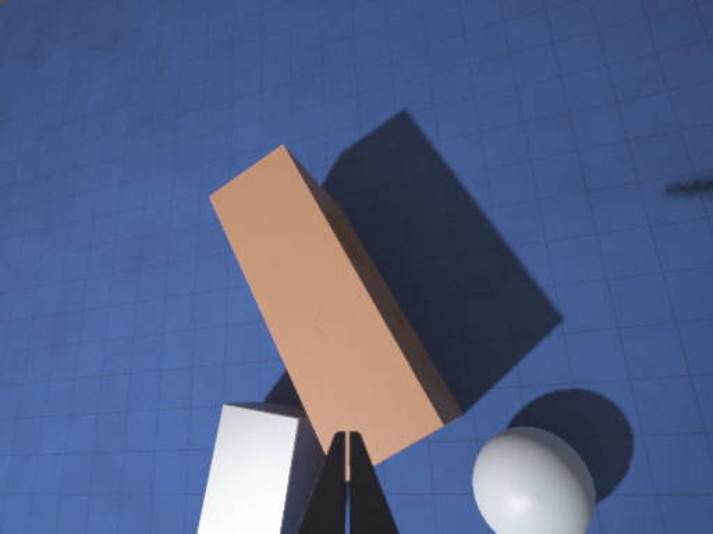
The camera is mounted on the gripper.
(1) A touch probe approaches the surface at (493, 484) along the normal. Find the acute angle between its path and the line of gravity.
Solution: 40°
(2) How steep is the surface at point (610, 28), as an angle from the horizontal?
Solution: 0°
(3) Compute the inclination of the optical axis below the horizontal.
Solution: 66°
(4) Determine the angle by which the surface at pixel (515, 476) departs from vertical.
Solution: 67°
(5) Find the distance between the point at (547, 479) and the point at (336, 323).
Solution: 0.118 m
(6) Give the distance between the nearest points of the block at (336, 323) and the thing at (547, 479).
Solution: 0.018 m
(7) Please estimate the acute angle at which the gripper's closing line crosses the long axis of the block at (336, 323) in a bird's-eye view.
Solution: 61°
